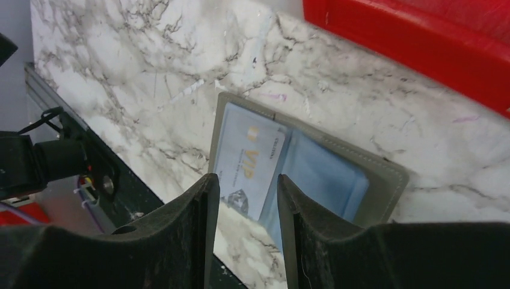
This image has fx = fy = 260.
Q: tool tip to the silvery-white credit card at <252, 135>, distance please
A: about 66 millimeters
Q: Tell me how far the end effector's fingertips are from the card holder at <353, 182>.
A: about 62 millimeters
